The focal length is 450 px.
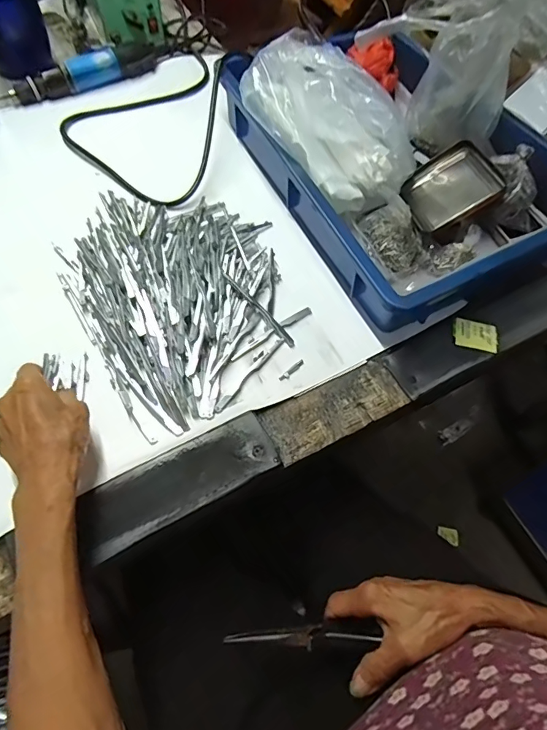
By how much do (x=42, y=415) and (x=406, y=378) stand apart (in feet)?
1.063

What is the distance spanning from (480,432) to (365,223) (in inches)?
32.38

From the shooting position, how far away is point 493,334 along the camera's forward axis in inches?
18.87

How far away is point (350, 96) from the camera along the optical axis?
487 millimetres

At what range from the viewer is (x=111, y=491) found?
35.9cm

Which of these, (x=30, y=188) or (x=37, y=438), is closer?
(x=37, y=438)

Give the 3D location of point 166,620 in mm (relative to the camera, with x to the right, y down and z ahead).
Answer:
(-113, 270, 481)

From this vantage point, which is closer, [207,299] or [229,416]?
[229,416]

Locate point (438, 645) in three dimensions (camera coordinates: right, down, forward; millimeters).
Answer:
(118, 201, 326)

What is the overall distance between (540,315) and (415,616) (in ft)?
1.151

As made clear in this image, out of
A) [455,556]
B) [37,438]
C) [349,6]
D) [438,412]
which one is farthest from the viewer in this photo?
[349,6]

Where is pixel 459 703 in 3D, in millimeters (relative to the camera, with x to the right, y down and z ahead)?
(111, 204, 273)

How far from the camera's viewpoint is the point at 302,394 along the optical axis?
0.434m

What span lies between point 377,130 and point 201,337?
11.42 inches

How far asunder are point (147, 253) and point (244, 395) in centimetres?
19.6

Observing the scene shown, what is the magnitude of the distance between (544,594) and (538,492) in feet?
0.703

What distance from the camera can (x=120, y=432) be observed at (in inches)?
15.70

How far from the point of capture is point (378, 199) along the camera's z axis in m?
0.509

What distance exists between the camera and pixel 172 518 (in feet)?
1.173

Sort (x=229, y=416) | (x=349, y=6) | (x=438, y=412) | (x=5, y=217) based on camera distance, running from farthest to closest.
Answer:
(x=349, y=6), (x=438, y=412), (x=5, y=217), (x=229, y=416)

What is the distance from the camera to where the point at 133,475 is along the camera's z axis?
369mm

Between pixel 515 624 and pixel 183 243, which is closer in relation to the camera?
pixel 515 624

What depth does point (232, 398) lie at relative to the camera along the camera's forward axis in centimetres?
42.4
